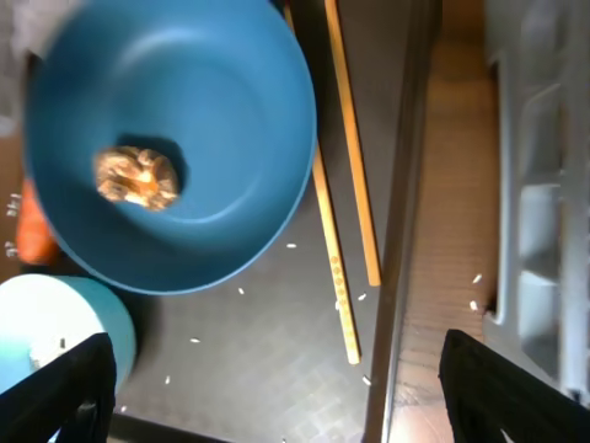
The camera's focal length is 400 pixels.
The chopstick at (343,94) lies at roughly 26 cm from the camera.
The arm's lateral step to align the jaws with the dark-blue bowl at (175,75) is 8 cm left.
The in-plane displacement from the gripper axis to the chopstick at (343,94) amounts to 4 cm right and 4 cm up.
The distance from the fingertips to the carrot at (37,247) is 28 cm.
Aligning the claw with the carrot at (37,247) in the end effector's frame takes 19 cm left and 7 cm down.
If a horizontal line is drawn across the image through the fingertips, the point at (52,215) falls above it.
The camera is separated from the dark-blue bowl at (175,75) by 29 cm.
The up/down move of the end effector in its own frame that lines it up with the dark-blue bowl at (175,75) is 5 cm up.
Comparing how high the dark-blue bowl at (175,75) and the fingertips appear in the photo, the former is higher.
